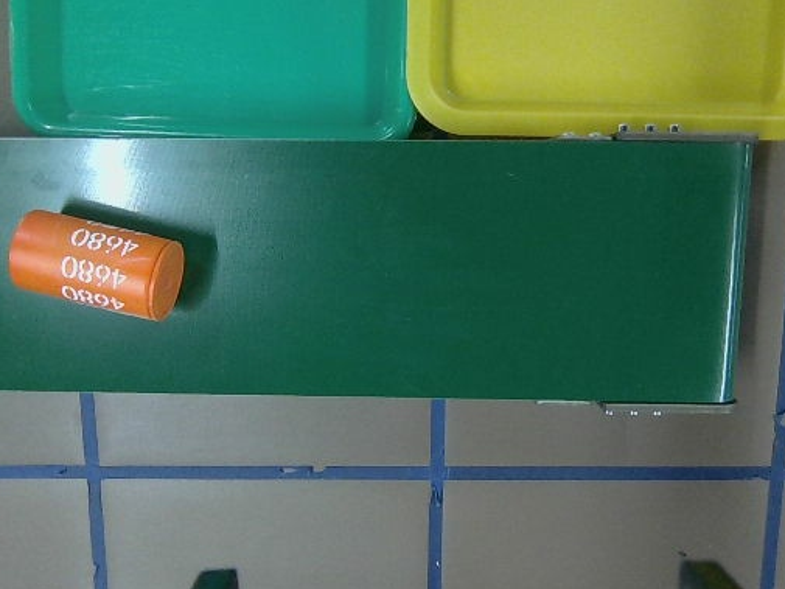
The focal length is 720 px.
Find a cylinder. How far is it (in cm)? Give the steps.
Location: (78, 260)
Endpoints: (86, 305), (105, 225)
Span in pixels = √((105 − 86)² + (305 − 225)²) = 82 px
Real span ≈ 4.6 cm
Depth = focal length × real span ÷ span in pixels = 720 × 4.6 ÷ 82 = 40.4 cm
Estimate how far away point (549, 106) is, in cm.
46.0
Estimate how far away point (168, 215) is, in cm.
41.7
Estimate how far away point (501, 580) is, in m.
0.527
